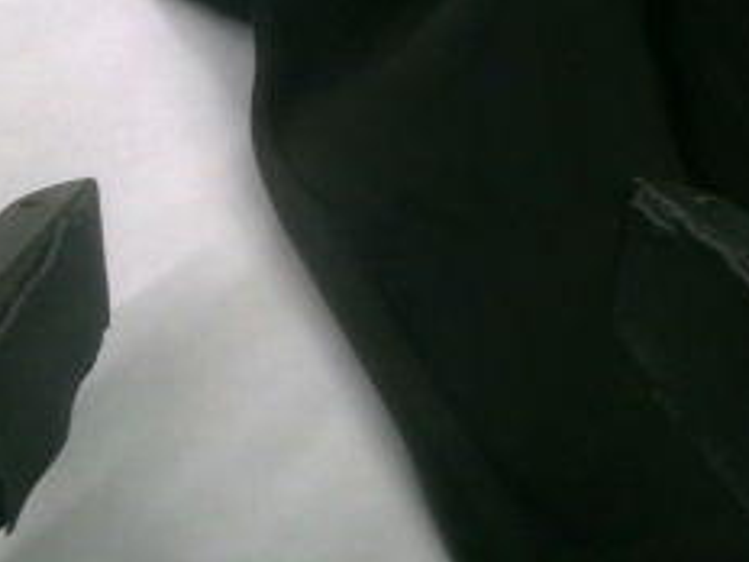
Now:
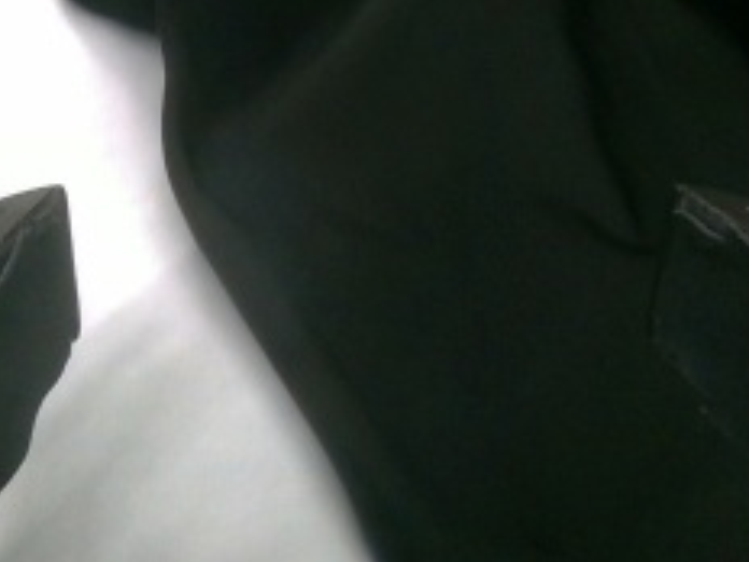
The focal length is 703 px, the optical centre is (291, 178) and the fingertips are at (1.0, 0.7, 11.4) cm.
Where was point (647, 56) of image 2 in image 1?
[723, 71]
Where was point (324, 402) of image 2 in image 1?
[396, 382]
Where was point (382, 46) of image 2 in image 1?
[462, 42]
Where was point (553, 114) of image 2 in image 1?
[629, 121]
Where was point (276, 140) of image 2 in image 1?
[358, 126]
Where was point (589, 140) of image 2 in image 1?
[664, 149]
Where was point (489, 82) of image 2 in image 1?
[566, 84]
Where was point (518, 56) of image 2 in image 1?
[595, 61]
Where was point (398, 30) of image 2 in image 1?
[478, 27]
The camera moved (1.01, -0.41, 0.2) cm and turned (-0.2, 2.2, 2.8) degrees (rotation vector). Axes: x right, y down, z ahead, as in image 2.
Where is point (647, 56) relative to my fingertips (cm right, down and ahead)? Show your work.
Same point in image 1: (723, 71)
Lens distortion: small
Corrected for the turn = (723, 71) rotated by (0.2, -2.2, -2.8) degrees = (681, 51)
Parallax in x = 681 − 647 = 34 px
Pixels from centre = 681 − 291 = 390 px
Depth = (focal length × move right − pixels from centre × move ahead) / parallax = (703 × 1.01 − 390 × 0.2) / 34 = (710.03 − 78) / 34 = 632.03 / 34 = 18.6 cm
Right of the camera = (x − centre x) × depth / focal length = (647 − 291) × 18.6 / 703 = 9.4 cm
Down from the camera = (y − centre y) × depth / focal length = (56 − 178) × 18.6 / 703 = -3.2 cm
Offset = (right, down, depth) − fingertips = (9.4, -3.2, 18.6) − (1.0, 0.7, 11.4) = (8.4, -3.9, 7.2) cm
Between the fingers? no
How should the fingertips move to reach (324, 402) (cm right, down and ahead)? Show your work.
Same point in image 1: (396, 382)
Lens distortion: small
Corrected for the turn = (396, 382) rotated by (0.2, -2.2, -2.8) degrees = (378, 374)
Parallax in x = 378 − 324 = 54 px
Pixels from centre = 378 − 291 = 87 px
Depth = (focal length × move right − pixels from centre × move ahead) / parallax = (703 × 1.01 − 87 × 0.2) / 54 = (710.03 − 17.4) / 54 = 692.63 / 54 = 12.8 cm
Right of the camera = (x − centre x) × depth / focal length = (324 − 291) × 12.8 / 703 = 0.6 cm
Down from the camera = (y − centre y) × depth / focal length = (402 − 178) × 12.8 / 703 = 4.1 cm
Offset = (right, down, depth) − fingertips = (0.6, 4.1, 12.8) − (1.0, 0.7, 11.4) = (-0.4, 3.4, 1.4) cm
Between the fingers? no
